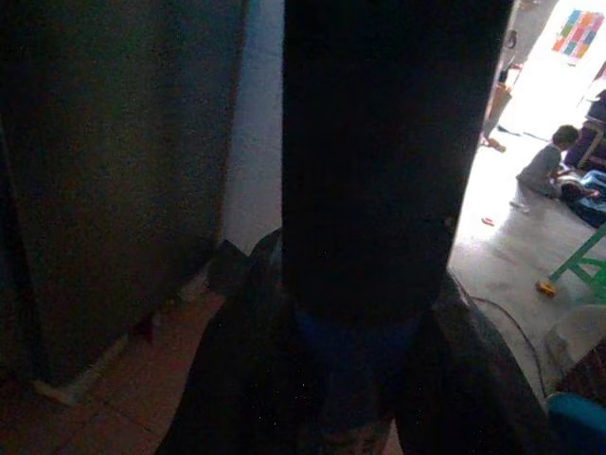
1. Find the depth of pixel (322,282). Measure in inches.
2.3 inches
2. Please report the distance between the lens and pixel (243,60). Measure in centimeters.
102.0 centimeters
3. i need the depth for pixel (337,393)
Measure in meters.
0.067 meters
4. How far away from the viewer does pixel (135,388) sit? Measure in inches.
36.2 inches
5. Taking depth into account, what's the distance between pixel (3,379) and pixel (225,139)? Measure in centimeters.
75.4 centimeters
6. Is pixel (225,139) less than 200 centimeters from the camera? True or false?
true
